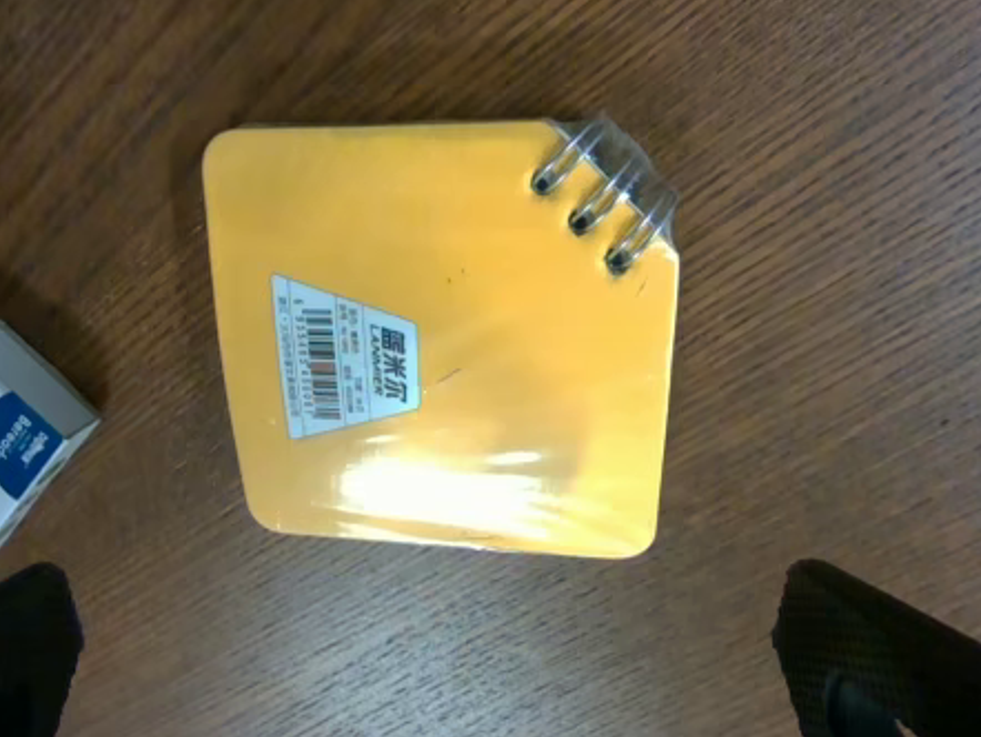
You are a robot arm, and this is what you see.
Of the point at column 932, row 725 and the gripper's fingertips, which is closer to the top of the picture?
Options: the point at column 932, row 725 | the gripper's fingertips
the gripper's fingertips
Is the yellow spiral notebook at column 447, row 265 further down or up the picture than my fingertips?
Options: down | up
up
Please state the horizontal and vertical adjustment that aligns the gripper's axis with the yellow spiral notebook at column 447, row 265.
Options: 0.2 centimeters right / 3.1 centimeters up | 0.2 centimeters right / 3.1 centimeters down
0.2 centimeters right / 3.1 centimeters up
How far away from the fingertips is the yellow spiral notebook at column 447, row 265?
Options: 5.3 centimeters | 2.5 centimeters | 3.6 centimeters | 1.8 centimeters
5.3 centimeters
